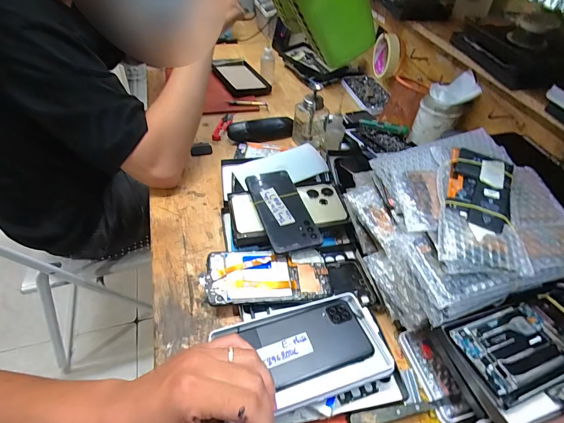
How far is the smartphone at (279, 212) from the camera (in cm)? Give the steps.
Opposite edges: (268, 172), (301, 250)
True size across the view ≈ 12.7 cm
Size in pixels = √((301 - 268)² + (250 - 172)²) = 85 px
Focal length ≈ 340 px
Depth = focal length × true size / size in pixels = 340 × 12.7 / 85 = 50.8 cm
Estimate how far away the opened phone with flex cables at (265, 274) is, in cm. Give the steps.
Opposite edges: (198, 280), (327, 272)
True size across the view ≈ 17.1 cm
Size in pixels = √((327 - 198)² + (280 - 272)²) = 129 px
Depth = focal length × true size / size in pixels = 340 × 17.1 / 129 = 45.1 cm
